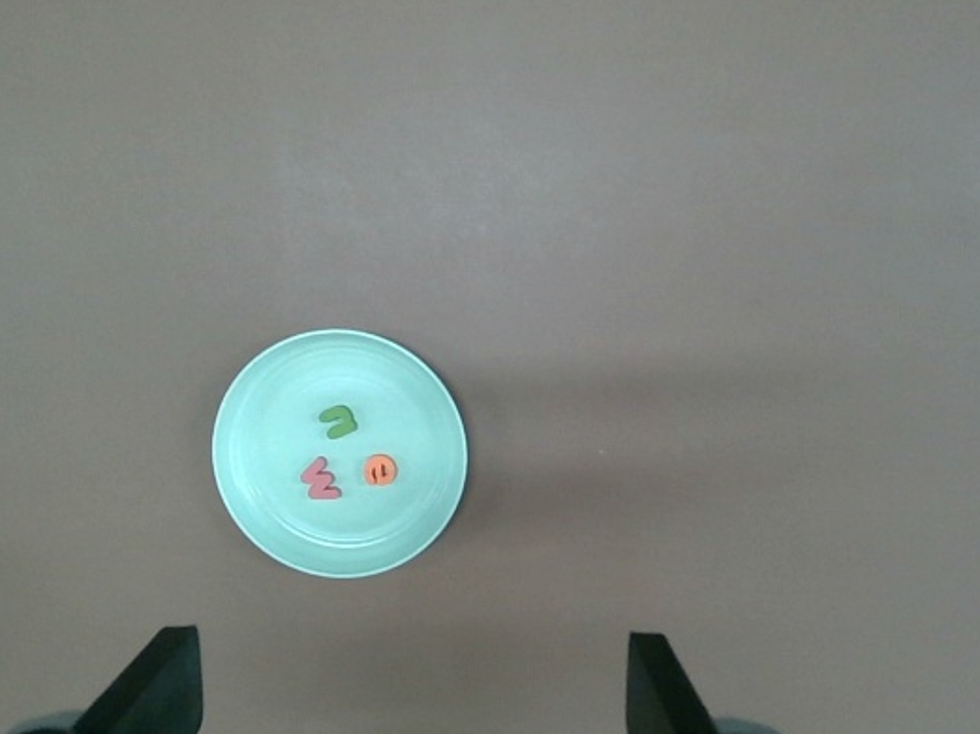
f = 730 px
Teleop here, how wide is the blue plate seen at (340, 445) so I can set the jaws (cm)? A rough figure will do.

Roughly 20 centimeters.

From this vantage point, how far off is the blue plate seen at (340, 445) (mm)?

Approximately 580 millimeters.

